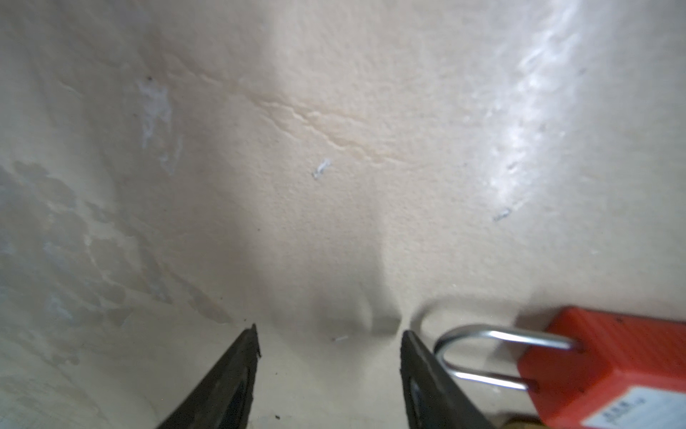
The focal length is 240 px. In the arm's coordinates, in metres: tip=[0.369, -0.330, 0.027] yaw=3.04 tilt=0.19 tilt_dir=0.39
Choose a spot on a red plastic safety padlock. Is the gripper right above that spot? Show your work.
Red plastic safety padlock: pixel (604, 374)
Going straight down, the gripper lands at: (331, 319)
Error right in the image: about 0.085 m
Error up in the image: about 0.016 m, after correcting for the viewing angle (in raw pixels, the point is below the landing spot)
Image right, in the arm's axes = (cos(yaw), sin(yaw)) = (cos(3.04), sin(3.04)) = (-0.995, 0.101)
Image up, in the arm's axes = (-sin(yaw), cos(yaw)) = (-0.101, -0.995)
Move = error right * image right + error up * image up = 0.085 * (-0.995, 0.101) + 0.016 * (-0.101, -0.995) = (-0.086, -0.007) m
Target = tip + move = (0.369, -0.330) + (-0.086, -0.007) = (0.283, -0.337) m
Length of the move = sqrt((-0.086)^2 + (-0.007)^2) = 0.086 m
Lined up (within 0.02 m)? 0.086 >= 0.02, so no
